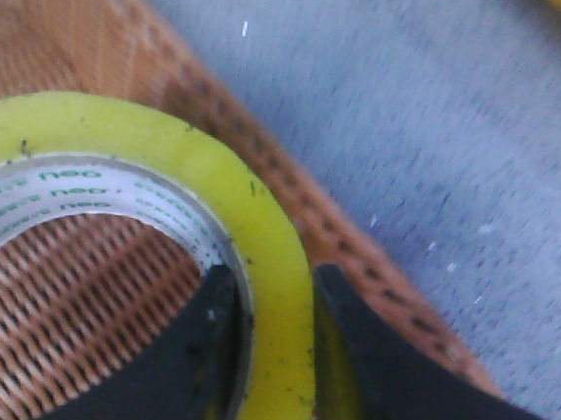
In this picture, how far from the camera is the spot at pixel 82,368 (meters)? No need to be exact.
~0.22m
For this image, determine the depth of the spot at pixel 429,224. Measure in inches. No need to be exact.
~10in
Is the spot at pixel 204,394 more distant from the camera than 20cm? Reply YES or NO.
NO
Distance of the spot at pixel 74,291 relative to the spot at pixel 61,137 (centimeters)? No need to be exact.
~14cm
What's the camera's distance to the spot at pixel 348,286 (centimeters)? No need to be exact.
~10cm
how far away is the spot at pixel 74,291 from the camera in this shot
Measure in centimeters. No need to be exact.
~22cm
